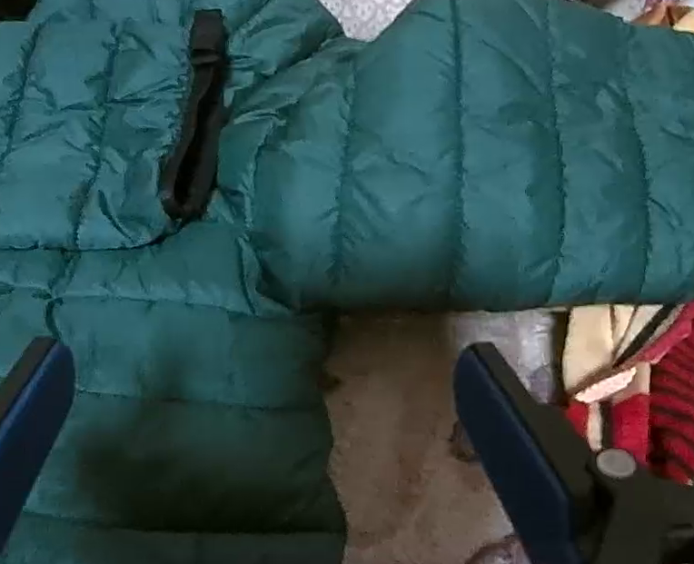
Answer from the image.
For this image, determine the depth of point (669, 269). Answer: about 8.4 inches
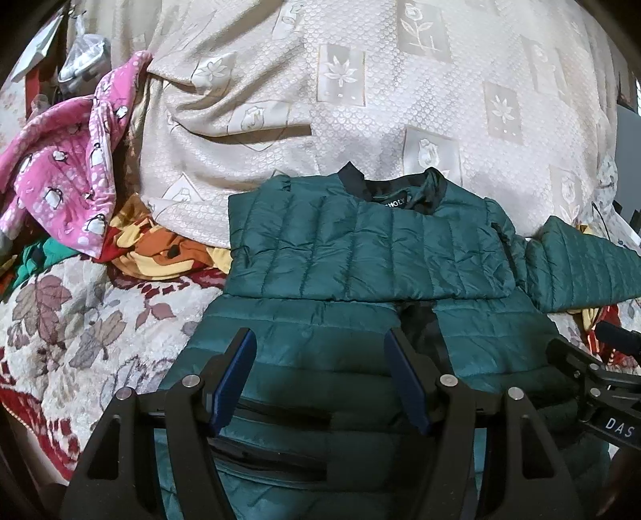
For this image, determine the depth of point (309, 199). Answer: about 13.4 inches
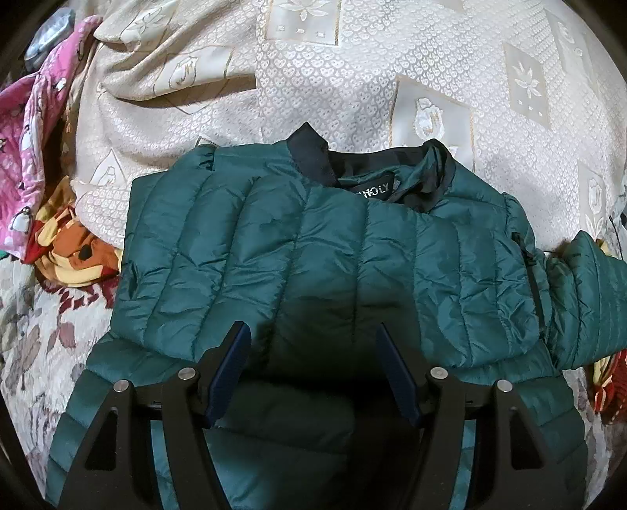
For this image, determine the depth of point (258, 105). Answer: about 8.7 inches
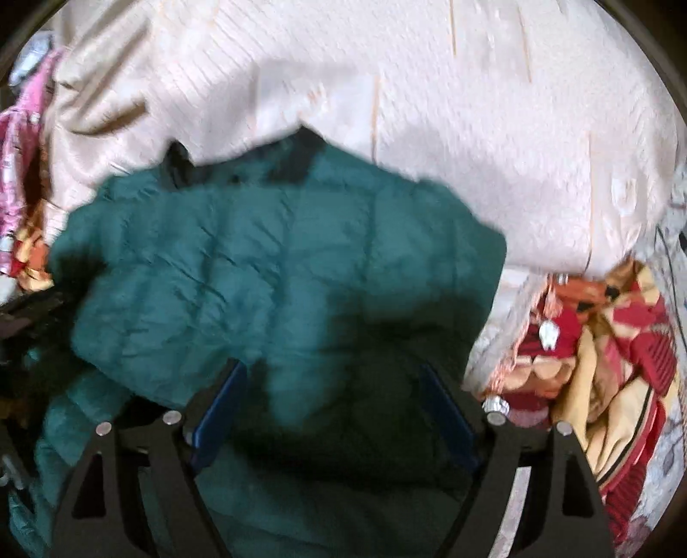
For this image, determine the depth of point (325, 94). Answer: about 7.4 inches
